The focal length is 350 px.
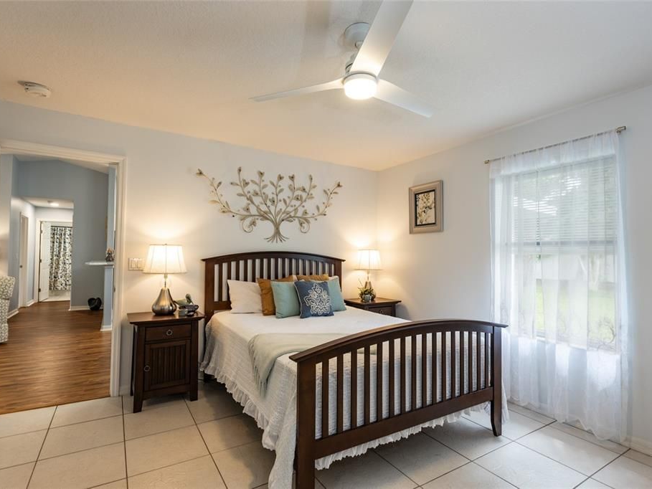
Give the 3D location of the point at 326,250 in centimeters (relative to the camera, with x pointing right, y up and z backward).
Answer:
(0, -8, -454)

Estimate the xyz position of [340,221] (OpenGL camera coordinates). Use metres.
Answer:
(0.19, 0.31, -4.67)

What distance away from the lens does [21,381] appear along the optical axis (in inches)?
141

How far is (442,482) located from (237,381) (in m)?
1.56

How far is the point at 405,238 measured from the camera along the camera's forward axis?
14.8 feet

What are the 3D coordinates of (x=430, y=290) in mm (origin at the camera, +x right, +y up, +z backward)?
(1228, -541, -4097)

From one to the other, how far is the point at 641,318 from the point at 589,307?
0.30 metres

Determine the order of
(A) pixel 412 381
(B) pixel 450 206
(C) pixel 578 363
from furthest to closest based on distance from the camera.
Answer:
(B) pixel 450 206, (C) pixel 578 363, (A) pixel 412 381

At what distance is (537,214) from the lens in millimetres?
2996

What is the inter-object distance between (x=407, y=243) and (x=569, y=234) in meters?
1.93

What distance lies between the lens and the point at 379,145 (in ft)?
12.7

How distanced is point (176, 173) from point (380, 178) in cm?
267

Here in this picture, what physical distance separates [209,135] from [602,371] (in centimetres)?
401

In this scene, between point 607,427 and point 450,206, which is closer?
point 607,427

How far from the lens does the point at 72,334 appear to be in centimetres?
559

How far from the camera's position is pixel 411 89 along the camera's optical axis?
258 centimetres

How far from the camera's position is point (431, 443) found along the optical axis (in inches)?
97.4

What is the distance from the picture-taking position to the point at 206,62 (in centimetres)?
227

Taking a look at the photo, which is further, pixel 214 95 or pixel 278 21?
pixel 214 95

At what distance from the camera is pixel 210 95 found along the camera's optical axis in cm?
275

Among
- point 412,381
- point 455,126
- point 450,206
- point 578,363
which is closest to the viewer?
point 412,381

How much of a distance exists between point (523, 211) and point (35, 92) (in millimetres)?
4054

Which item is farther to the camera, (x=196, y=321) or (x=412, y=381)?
(x=196, y=321)
